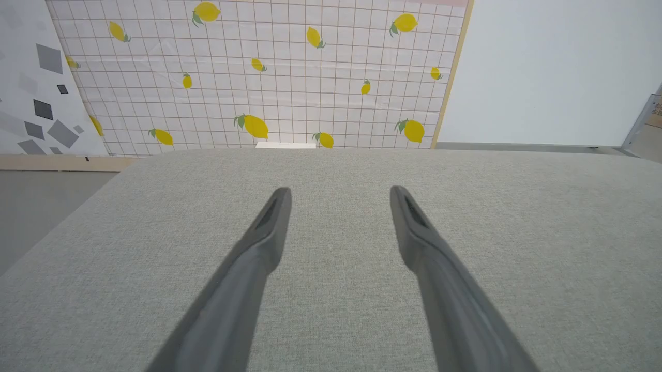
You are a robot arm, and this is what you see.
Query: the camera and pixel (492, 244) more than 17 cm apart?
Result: Yes.
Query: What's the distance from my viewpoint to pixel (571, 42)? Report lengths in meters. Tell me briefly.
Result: The camera is separated from pixel (571, 42) by 0.89 m.
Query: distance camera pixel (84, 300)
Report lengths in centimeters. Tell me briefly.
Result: The camera sees pixel (84, 300) at a depth of 19 cm.
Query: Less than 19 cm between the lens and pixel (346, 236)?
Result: No.
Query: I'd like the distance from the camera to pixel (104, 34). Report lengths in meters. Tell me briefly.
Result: The distance from the camera to pixel (104, 34) is 0.68 m.
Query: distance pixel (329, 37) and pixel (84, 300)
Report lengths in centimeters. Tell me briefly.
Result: A straight line from pixel (329, 37) to pixel (84, 300) would be 74 cm long.
